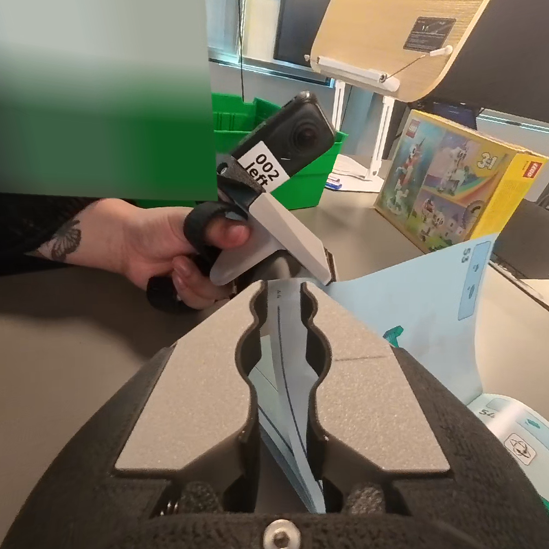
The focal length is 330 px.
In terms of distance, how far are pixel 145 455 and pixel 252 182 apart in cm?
15.7

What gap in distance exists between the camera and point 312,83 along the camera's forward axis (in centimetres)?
274.8

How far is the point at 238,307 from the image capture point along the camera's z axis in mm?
113

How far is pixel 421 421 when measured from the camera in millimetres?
69

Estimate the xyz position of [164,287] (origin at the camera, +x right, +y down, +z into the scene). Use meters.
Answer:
(-0.081, 0.011, 0.244)

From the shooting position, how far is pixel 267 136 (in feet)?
0.88

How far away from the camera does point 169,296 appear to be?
245 mm

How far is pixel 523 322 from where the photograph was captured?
0.34 m

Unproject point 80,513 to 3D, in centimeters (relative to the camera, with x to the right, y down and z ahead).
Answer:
(-3.4, 4.2, 5.3)

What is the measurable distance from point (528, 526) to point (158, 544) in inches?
2.39

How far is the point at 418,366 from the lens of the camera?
85mm

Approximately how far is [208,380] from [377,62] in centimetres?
63.1

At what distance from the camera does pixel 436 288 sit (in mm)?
184

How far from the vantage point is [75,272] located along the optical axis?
0.29m

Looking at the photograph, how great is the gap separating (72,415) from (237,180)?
162 mm

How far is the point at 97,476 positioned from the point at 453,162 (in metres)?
0.45

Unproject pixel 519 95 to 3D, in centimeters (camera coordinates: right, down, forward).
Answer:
(116.6, -83.3, 164.6)
